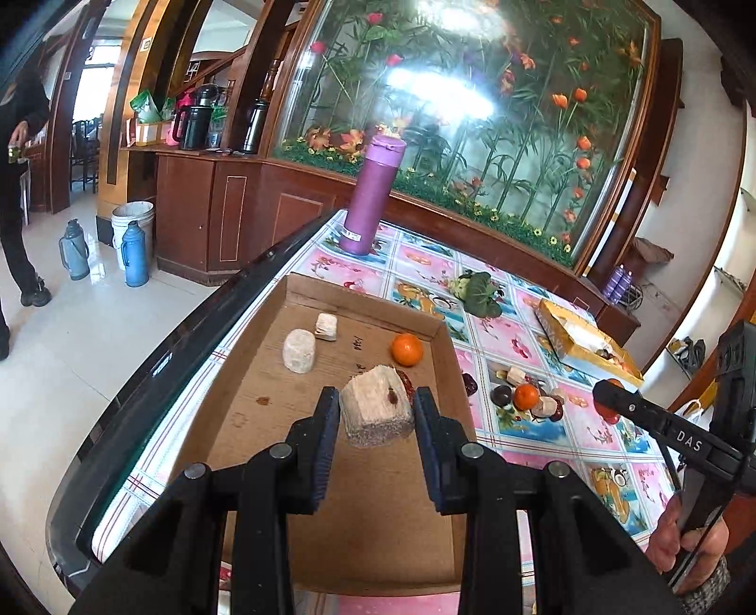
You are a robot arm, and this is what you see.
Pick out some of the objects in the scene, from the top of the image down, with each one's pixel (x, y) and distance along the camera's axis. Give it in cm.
- black kettle: [191, 131], 99.7 cm
- purple thermos bottle: [384, 154], 42.7 cm
- blue thermos flask: [133, 246], 111.8 cm
- purple thermos bottle: [618, 272], 124.1 cm
- purple thermos bottle: [625, 282], 120.9 cm
- orange fruit: [407, 349], 30.8 cm
- orange fruit: [526, 396], 31.2 cm
- brown cardboard box: [376, 530], 16.7 cm

